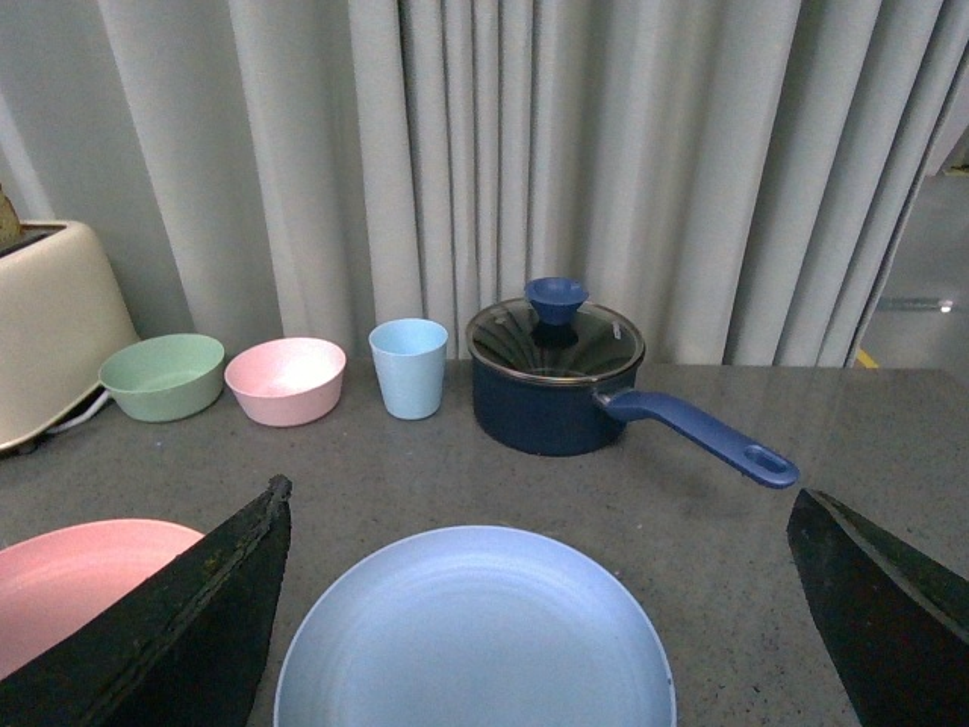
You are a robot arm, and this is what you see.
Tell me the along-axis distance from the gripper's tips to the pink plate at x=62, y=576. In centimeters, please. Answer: 20.8 cm
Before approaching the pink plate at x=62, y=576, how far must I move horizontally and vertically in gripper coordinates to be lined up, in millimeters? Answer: left 300 mm, down 259 mm
